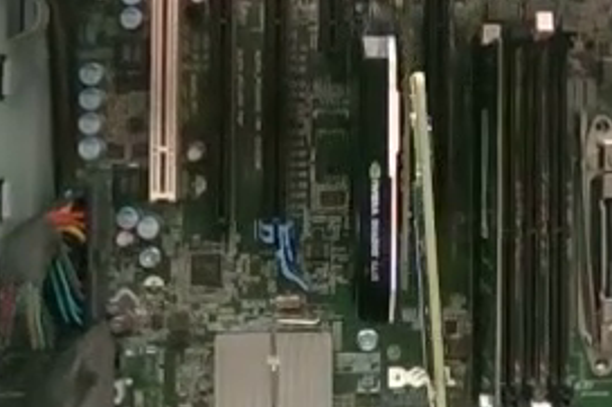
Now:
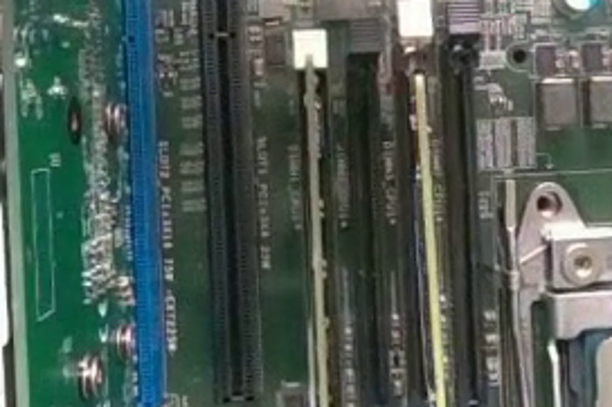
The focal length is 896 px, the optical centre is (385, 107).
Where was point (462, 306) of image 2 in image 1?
[555, 179]
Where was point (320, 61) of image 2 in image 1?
[496, 41]
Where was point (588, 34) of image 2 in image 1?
out of view
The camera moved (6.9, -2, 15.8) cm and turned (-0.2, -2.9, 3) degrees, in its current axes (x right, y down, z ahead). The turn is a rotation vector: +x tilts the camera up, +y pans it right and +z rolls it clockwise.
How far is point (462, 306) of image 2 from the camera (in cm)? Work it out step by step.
Same point in image 1: (555, 179)
Lens distortion: small
With the camera's turn undone = (555, 179) rotated by (0.2, 2.9, -3) degrees = (606, 166)
Shift in x = 606 - 462 = 144 px
Pixels from centre = 606 - 385 = 221 px
Depth = (focal length × move right - pixels from centre × move ahead) / shift = (896 × 6.9 - 221 × 15.8) / 144 = (6182.4 - 3491.8) / 144 = 2690.6 / 144 = 18.7 cm
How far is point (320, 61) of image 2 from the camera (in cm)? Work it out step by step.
Same point in image 1: (496, 41)
Lens distortion: small
With the camera's turn undone = (496, 41) rotated by (0.2, 2.9, -3) degrees = (539, 30)
Shift in x = 539 - 320 = 219 px
Pixels from centre = 539 - 385 = 154 px
Depth = (focal length × move right - pixels from centre × move ahead) / shift = (896 × 6.9 - 154 × 15.8) / 219 = (6182.4 - 2433.2) / 219 = 3749.2 / 219 = 17.1 cm
